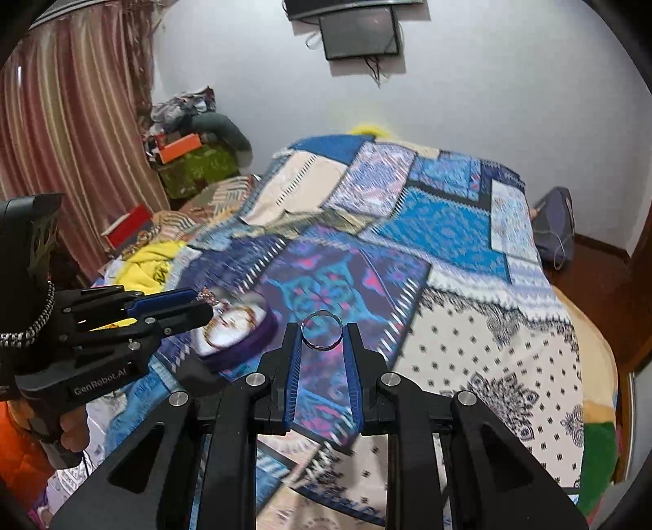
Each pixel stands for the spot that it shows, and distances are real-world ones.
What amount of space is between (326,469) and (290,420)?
0.483ft

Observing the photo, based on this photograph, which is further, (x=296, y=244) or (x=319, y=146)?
(x=319, y=146)

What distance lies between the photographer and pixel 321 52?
1.009 m

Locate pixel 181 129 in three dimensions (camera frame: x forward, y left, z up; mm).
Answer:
(1252, 871, 897)

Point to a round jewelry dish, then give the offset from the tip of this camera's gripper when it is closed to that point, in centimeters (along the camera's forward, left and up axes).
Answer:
[238,332], offset (11.9, 8.3, -2.9)

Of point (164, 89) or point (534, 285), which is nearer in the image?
point (534, 285)

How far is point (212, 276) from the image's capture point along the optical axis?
345mm

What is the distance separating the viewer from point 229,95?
4.512 ft

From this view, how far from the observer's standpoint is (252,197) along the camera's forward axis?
2.035ft

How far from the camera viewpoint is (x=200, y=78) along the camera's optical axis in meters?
1.326

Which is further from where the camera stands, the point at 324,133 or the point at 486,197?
the point at 324,133

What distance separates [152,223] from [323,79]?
3.925 feet

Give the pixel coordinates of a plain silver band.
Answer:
(322, 329)

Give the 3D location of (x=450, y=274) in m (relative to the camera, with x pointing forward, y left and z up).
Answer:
(0.307, -0.178, -0.007)

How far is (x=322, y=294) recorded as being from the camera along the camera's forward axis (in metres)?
0.293

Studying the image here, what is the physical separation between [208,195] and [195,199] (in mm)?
82

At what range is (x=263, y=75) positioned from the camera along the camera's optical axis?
121.1 centimetres

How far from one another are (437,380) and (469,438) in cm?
19.3

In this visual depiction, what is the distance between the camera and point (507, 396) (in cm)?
15.6
